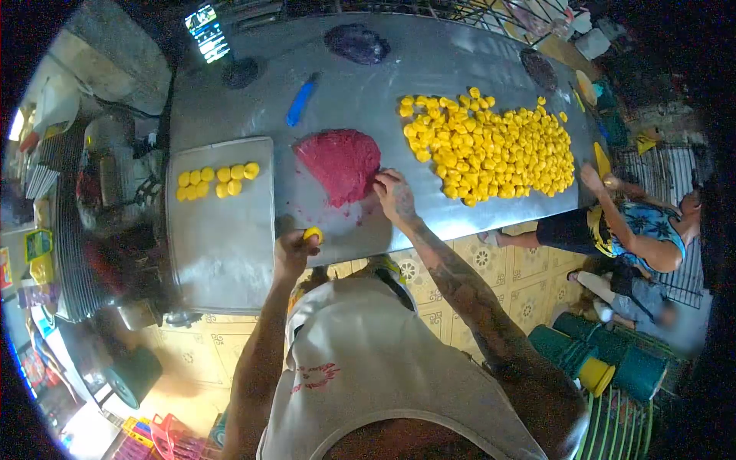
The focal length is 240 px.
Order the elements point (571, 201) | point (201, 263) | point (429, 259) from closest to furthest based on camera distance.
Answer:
point (429, 259), point (201, 263), point (571, 201)

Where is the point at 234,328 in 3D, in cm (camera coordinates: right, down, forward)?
(-82.9, 63.1, 133.4)

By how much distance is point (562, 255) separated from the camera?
1461mm

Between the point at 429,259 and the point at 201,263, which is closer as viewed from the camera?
the point at 429,259

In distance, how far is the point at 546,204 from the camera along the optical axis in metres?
0.654

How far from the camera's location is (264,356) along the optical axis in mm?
350

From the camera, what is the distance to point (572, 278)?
1.462 m

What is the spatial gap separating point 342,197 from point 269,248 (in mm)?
222

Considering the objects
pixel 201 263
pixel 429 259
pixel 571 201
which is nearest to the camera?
pixel 429 259

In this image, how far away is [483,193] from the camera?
1.981 ft

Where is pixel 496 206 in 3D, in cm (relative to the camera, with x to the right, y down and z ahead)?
(41.9, -8.4, 62.4)

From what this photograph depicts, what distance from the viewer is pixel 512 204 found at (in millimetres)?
634

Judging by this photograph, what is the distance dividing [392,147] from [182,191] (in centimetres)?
58.0

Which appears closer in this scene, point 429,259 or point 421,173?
point 429,259

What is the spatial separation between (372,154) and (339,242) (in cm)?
24.4

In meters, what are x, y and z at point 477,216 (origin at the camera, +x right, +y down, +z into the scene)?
(0.349, -0.052, 0.625)

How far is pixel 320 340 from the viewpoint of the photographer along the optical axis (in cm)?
34.8

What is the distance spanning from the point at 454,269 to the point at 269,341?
1.208ft

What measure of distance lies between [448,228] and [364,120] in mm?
378

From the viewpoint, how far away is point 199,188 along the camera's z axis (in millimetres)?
510

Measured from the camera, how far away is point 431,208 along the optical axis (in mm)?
616

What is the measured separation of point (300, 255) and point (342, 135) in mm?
317

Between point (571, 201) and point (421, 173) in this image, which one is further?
point (571, 201)
